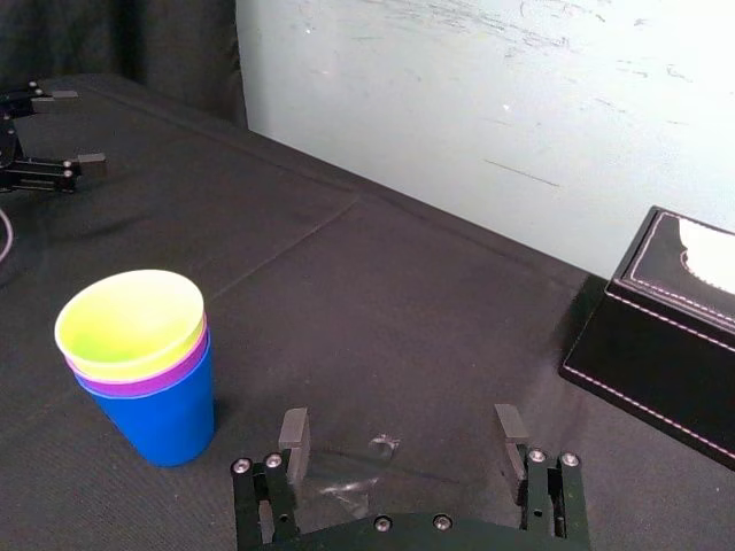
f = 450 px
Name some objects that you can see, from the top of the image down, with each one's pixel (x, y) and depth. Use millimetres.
1. yellow plastic cup: [132, 325], 238 mm
2. black leather box: [658, 346], 279 mm
3. purple plastic cup: [172, 375], 206 mm
4. blue plastic cup: [170, 426], 230 mm

